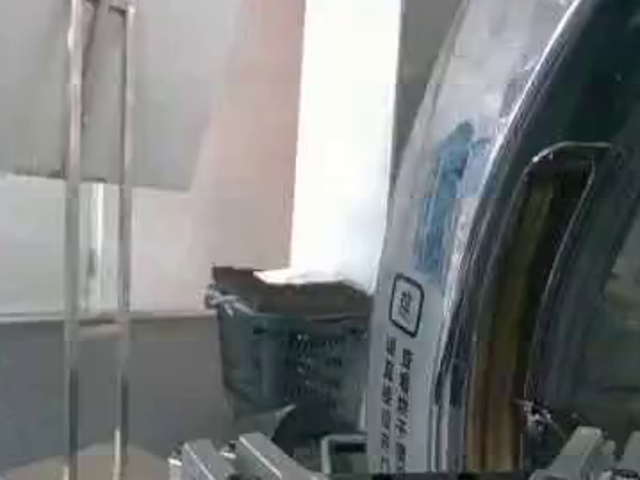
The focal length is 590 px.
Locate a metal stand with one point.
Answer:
(73, 263)

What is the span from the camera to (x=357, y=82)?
5.742ft

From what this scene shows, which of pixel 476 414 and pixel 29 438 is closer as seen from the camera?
pixel 476 414

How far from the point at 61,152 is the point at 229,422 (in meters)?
0.88

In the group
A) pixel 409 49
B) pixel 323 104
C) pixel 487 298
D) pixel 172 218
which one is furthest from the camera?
pixel 172 218

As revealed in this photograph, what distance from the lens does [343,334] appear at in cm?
157.5

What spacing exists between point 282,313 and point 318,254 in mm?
457

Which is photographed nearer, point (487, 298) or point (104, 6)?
point (487, 298)

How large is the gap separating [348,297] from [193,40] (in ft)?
2.41

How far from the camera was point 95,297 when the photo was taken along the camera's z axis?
326.4 centimetres

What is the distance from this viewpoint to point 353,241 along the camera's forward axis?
175.7 centimetres

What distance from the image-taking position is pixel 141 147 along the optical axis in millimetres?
1444

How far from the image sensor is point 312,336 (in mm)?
1543

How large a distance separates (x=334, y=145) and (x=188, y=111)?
1.659 feet

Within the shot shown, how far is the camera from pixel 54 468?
4.498 feet

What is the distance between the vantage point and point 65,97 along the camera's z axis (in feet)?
4.23

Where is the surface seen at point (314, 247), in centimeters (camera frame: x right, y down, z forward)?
(-1.3, 2.5, 194.2)

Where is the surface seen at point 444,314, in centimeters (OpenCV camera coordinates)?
(4.3, 2.6, 20.0)
